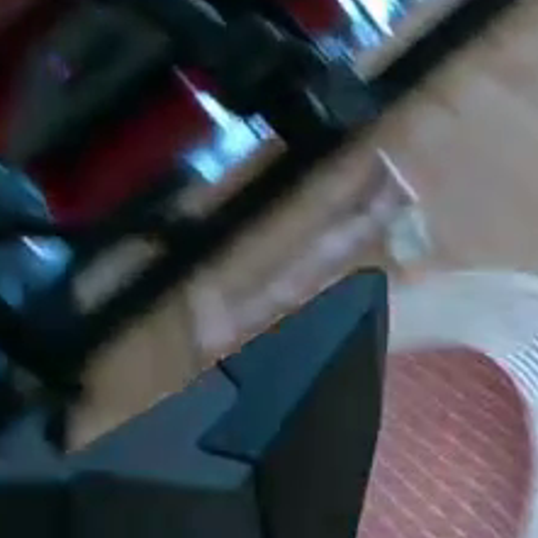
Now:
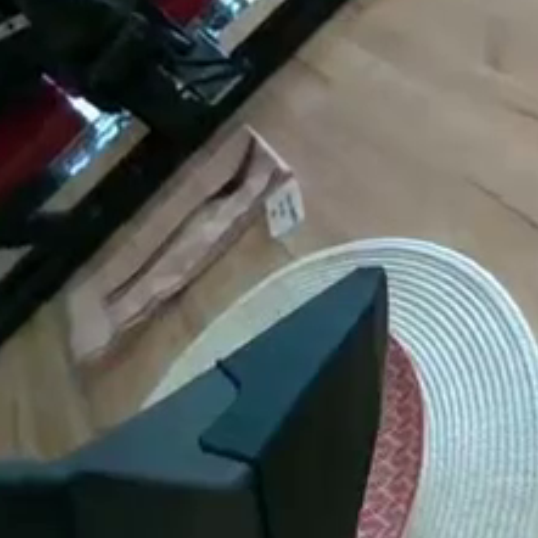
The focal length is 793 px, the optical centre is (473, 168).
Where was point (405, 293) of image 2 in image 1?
[523, 333]
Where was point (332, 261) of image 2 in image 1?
[453, 292]
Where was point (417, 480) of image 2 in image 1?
[521, 520]
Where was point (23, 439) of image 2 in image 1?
hidden
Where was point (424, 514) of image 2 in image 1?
out of view
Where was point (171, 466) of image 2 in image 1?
on the gripper
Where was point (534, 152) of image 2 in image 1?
out of view
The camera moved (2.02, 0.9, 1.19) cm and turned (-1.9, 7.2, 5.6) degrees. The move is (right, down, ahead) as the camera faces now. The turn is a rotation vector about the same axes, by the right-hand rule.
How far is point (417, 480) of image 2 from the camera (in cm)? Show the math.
Match in image 1: (521, 520)
Lens distortion: small
With the camera's turn undone = (521, 520) rotated by (1.9, -7.2, -5.6) degrees = (454, 487)
Shift in x = 454 − 417 = 37 px
Pixels from centre = 454 − 473 = -19 px
Depth = (focal length × move right − pixels from centre × move ahead) ÷ shift = (793 × 2.02 − (-19) × 1.19) ÷ 37 = (1601.86 − (-22.61)) ÷ 37 = 1624.47 ÷ 37 = 43.9 cm
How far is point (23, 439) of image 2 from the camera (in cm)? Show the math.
Match in image 1: hidden, so can't triangulate
Depth ≈ 65.5 cm
